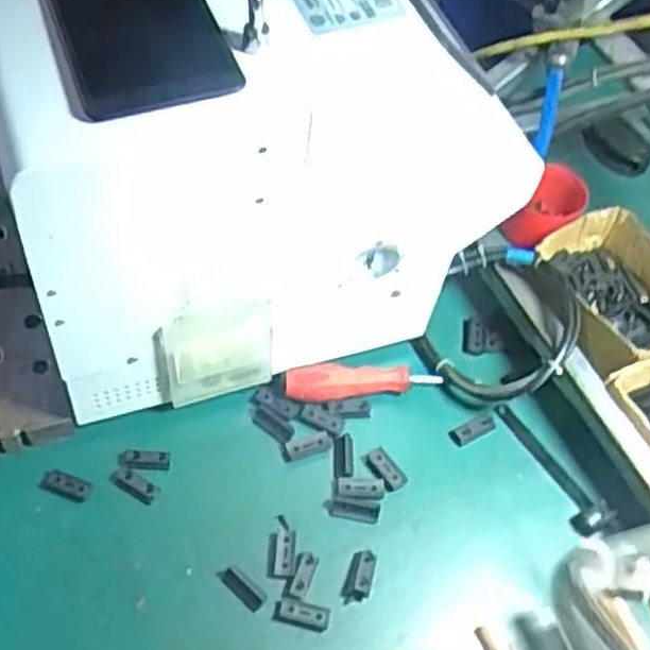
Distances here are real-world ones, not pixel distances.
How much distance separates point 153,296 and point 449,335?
0.982 feet

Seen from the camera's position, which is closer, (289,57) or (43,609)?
(289,57)

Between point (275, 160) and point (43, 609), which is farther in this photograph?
point (43, 609)

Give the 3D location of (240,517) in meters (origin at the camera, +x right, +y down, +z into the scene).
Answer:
(-0.064, 0.148, 0.620)

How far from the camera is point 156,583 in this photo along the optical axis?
0.584 metres

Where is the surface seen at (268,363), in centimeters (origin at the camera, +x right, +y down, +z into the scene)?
(-4.5, 3.1, 64.3)

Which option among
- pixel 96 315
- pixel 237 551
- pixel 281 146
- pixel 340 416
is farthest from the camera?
pixel 340 416

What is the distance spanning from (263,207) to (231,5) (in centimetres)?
17.8

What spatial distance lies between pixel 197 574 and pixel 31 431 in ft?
0.574

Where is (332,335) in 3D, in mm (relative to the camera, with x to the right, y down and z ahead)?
(5, 9, 664)

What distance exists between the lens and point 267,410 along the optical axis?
0.680 metres

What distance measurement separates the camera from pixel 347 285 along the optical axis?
620 millimetres

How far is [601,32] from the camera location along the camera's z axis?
28.48 inches

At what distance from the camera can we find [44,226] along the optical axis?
45.2 centimetres

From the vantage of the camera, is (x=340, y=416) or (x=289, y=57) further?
(x=340, y=416)

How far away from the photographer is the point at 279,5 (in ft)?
1.691

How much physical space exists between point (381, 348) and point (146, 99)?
0.335m

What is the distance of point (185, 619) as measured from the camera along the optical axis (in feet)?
1.886

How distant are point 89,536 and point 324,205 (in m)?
0.301

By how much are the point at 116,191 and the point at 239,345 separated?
190 mm

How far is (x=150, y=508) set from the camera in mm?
617

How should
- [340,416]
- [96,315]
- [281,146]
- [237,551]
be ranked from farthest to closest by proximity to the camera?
1. [340,416]
2. [237,551]
3. [96,315]
4. [281,146]

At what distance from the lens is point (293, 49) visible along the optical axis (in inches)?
19.42
